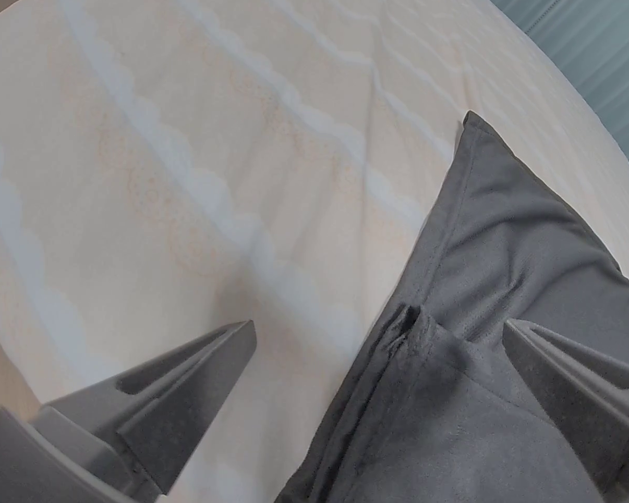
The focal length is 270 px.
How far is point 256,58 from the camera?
14.8 cm

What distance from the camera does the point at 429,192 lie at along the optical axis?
6.20 inches

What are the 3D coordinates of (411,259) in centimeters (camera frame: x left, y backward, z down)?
(-5.0, -13.7, 0.5)

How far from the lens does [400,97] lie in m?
0.184

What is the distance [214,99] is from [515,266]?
21.1 cm

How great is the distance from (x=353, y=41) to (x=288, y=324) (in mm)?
225

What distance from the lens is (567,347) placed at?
0.179ft

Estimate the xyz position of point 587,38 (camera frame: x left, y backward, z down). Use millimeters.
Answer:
(-1254, -594, -962)

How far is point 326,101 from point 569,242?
0.252 m

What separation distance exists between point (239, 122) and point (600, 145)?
0.878m

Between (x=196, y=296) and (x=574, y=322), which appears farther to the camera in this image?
(x=574, y=322)

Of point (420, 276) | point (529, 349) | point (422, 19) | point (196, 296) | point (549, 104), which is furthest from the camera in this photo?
point (549, 104)

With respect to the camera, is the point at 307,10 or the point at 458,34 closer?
the point at 307,10

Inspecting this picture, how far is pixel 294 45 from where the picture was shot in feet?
0.536

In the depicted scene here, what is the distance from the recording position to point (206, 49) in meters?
0.136

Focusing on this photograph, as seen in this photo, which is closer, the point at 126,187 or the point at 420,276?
the point at 126,187

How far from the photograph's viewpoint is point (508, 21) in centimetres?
59.5

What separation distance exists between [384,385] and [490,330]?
0.225 ft

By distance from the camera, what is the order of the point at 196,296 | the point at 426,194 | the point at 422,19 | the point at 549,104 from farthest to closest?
the point at 549,104 → the point at 422,19 → the point at 426,194 → the point at 196,296

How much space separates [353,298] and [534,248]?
15.4 centimetres

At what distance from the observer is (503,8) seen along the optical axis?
2.528 ft

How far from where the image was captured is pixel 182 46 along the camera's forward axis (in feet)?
0.431

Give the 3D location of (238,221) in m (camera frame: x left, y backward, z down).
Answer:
(0.032, -0.116, -0.012)
